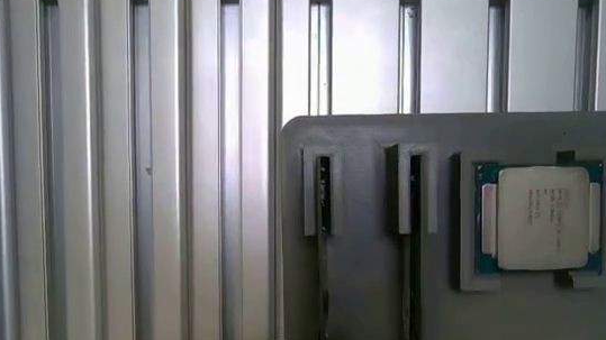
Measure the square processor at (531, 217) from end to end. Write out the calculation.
Real span ~ 5.1 cm
Edges: (477, 217), (599, 217)
Span in pixels = 599 - 477 = 122 px
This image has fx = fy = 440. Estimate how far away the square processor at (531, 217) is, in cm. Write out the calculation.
Distance = focal length * real span / span in pixels = 440 * 5.1 / 122 = 18.4 cm
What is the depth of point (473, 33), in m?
0.196
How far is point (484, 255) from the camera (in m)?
0.182
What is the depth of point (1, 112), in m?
0.198
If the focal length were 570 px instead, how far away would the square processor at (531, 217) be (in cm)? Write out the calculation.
Distance = focal length * real span / span in pixels = 570 * 5.1 / 122 = 23.8 cm
